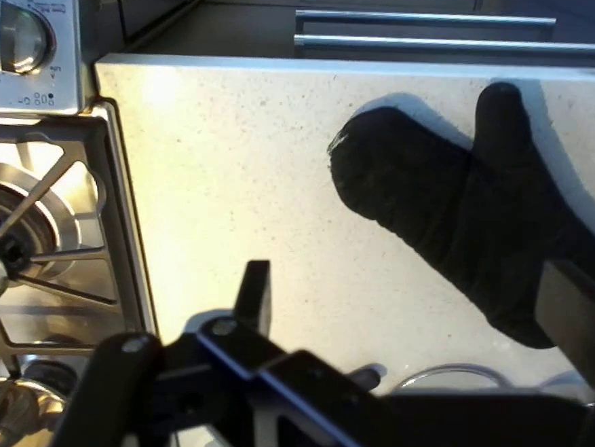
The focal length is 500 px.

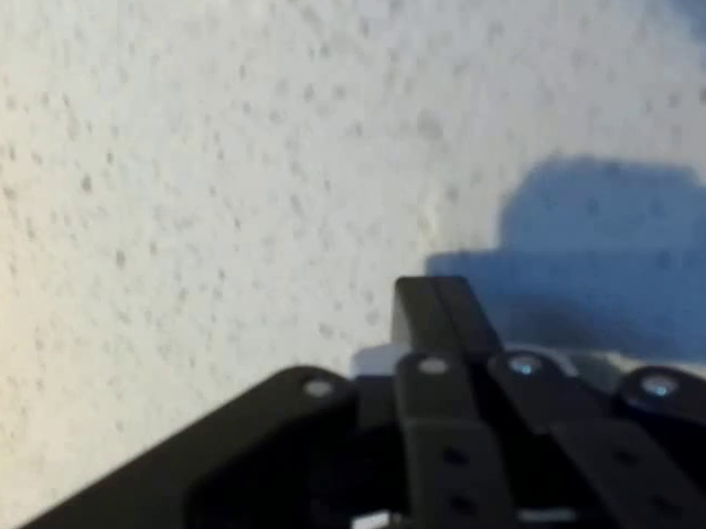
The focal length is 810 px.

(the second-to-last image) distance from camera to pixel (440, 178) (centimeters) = 44.0
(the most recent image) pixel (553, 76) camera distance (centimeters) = 15.1
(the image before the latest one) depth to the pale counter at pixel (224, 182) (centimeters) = 48.8
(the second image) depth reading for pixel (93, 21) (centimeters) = 16.6
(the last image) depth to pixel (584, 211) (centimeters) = 16.1
